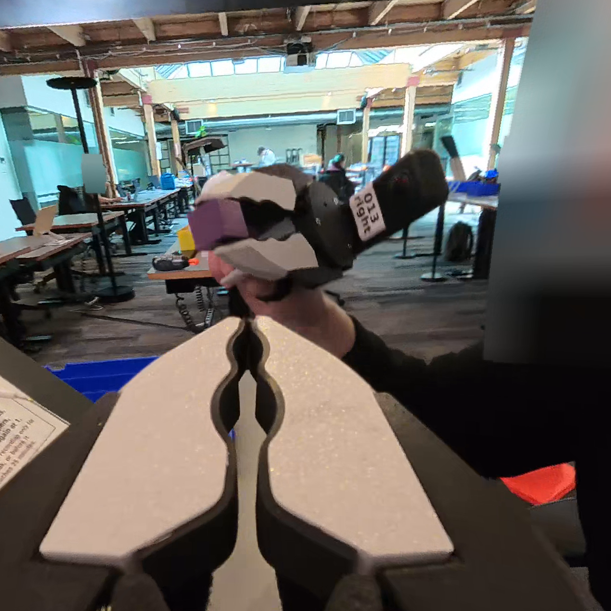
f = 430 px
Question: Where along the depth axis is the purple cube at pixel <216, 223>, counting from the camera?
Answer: around 0.262 meters

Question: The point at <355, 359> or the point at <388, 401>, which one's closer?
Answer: the point at <388, 401>

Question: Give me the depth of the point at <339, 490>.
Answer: around 0.070 meters

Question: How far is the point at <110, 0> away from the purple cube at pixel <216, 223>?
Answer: around 4.630 meters

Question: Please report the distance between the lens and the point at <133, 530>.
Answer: around 0.059 meters

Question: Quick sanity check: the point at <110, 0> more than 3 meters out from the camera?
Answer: yes

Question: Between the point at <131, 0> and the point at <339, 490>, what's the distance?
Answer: around 4.801 meters

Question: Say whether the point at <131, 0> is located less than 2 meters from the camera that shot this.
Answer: no

